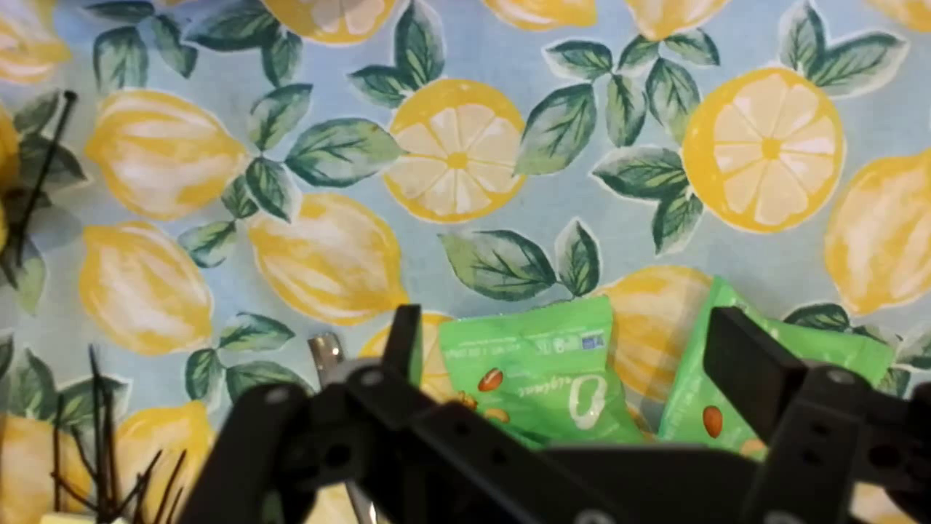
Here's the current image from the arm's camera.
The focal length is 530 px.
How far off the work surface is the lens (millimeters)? Roughly 278 millimetres
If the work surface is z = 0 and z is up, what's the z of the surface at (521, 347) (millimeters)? Roughly 19 millimetres
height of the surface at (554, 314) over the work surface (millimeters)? Roughly 19 millimetres
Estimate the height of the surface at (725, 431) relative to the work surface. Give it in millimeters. Roughly 21 millimetres
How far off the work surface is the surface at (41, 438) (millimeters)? Roughly 0 millimetres
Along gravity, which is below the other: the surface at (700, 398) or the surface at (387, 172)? The surface at (387, 172)
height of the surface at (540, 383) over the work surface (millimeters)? Roughly 24 millimetres
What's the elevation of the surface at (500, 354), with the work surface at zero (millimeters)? Roughly 17 millimetres
